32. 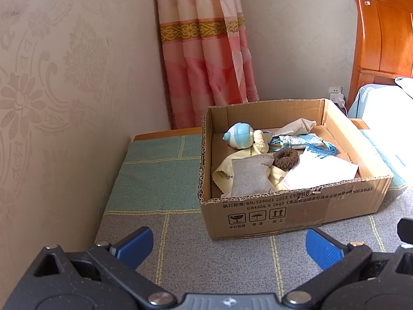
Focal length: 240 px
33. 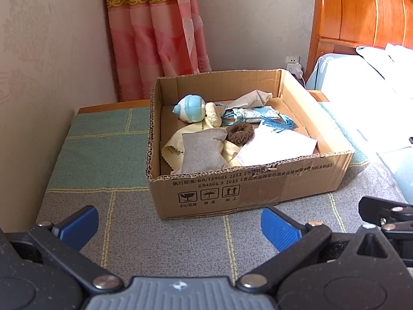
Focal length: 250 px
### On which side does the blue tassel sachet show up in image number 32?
right

